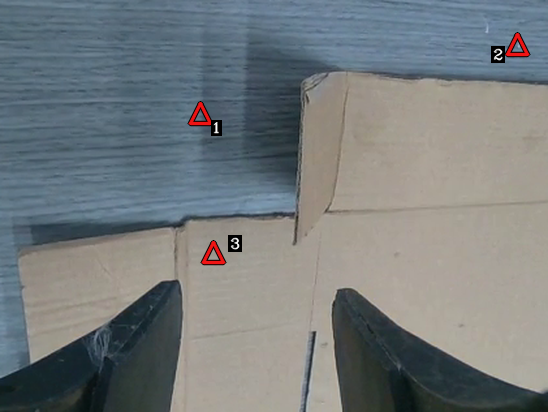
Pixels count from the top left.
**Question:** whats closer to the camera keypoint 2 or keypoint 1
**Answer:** Keypoint 1

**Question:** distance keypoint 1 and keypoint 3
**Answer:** 57 mm

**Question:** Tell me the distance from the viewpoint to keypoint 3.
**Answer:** 211 mm

